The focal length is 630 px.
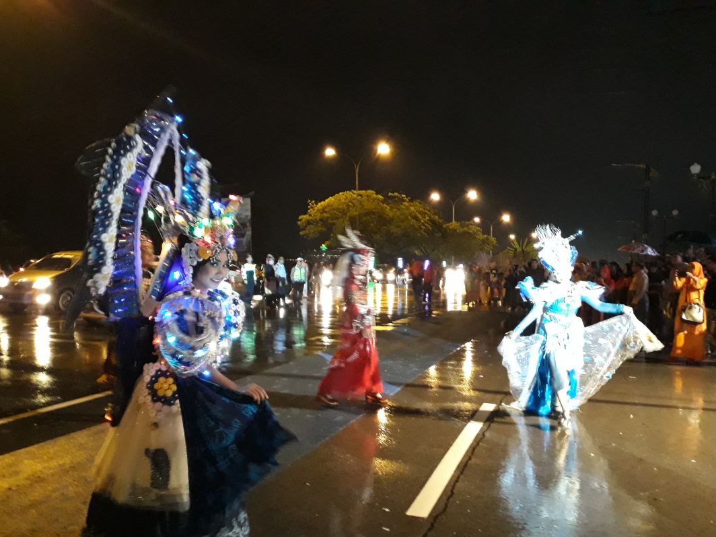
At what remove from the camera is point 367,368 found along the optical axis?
7.22 m

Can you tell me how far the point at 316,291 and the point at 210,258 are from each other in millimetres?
25785

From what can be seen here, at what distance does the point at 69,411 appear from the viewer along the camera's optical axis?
6.98 m

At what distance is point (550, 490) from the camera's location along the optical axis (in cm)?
483

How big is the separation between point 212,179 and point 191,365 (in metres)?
1.25

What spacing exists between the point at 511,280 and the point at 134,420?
20406 mm

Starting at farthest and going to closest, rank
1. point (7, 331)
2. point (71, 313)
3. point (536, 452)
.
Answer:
point (7, 331) → point (536, 452) → point (71, 313)

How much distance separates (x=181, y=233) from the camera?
377cm

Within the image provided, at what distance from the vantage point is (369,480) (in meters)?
4.97

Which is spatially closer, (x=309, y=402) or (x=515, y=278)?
(x=309, y=402)

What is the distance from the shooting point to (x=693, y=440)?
6.29m

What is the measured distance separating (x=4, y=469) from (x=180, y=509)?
2.44 m

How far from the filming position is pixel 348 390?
723 centimetres

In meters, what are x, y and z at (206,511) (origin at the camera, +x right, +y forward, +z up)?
(-0.87, 3.63, -1.40)

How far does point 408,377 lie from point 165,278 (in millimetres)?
6166

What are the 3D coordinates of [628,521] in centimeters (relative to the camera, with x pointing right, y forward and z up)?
(184, 427, -172)

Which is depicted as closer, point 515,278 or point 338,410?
point 338,410

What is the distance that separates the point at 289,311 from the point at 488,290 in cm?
874

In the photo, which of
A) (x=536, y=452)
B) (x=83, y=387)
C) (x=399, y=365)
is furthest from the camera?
(x=399, y=365)

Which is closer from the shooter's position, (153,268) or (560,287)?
(153,268)

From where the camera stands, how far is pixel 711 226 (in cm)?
3908

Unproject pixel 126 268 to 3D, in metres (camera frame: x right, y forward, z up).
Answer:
(-1.31, 3.57, 0.00)

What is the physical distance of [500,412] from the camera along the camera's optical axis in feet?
23.7
